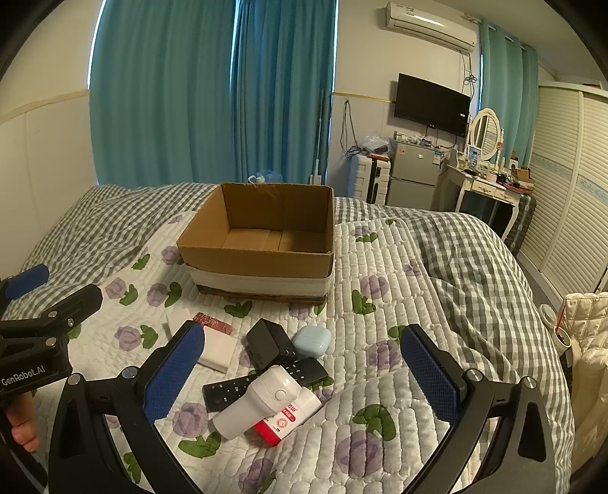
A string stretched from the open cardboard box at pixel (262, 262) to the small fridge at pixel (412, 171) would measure 173.0 centimeters.
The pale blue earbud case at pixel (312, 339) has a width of 5.2 centimeters.
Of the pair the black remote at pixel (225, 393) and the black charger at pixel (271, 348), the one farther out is the black charger.
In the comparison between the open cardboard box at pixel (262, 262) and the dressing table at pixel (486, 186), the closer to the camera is the open cardboard box.
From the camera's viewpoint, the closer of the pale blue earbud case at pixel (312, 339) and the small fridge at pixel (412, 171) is the pale blue earbud case.
